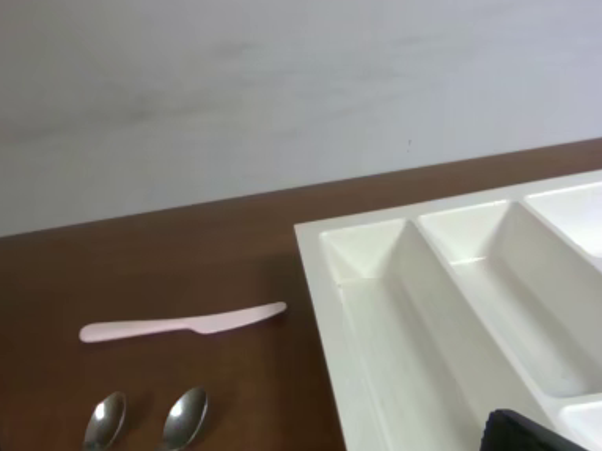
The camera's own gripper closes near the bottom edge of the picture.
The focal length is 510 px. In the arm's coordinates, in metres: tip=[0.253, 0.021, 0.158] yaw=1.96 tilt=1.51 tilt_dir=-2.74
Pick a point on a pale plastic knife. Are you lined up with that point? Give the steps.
Pale plastic knife: pixel (216, 322)
Going straight down, the gripper lands: below the image
Error right in the image ≈ -0.054 m
Error up in the image ≈ 0.266 m
Image right, in the arm's axes = (cos(yaw), sin(yaw)) = (cos(1.96), sin(1.96)) = (-0.379, 0.925)
Image up, in the arm's axes = (-sin(yaw), cos(yaw)) = (-0.925, -0.379)
Move = error right × image right + error up × image up = -0.054 × (-0.379, 0.925) + 0.266 × (-0.925, -0.379) = (-0.226, -0.151) m
New position = tip + move = (0.253, 0.021) + (-0.226, -0.151) = (0.027, -0.130) m
Length of the move = √((-0.226)² + (-0.151)²) = 0.272 m
Lined up (within 0.02 m)? 0.272 ≥ 0.02, so no
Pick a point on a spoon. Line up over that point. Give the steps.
Spoon: pixel (107, 415)
Going straight down, the gripper lands: below the image
Error right in the image ≈ -0.119 m
Error up in the image ≈ 0.171 m
Image right, in the arm's axes = (cos(yaw), sin(yaw)) = (cos(1.96), sin(1.96)) = (-0.379, 0.925)
Image up, in the arm's axes = (-sin(yaw), cos(yaw)) = (-0.925, -0.379)
Move = error right × image right + error up × image up = -0.119 × (-0.379, 0.925) + 0.171 × (-0.925, -0.379) = (-0.113, -0.175) m
New position = tip + move = (0.253, 0.021) + (-0.113, -0.175) = (0.140, -0.154) m
Length of the move = √((-0.113)² + (-0.175)²) = 0.208 m
Lined up before moving (within 0.02 m)? 0.208 ≥ 0.02, so no
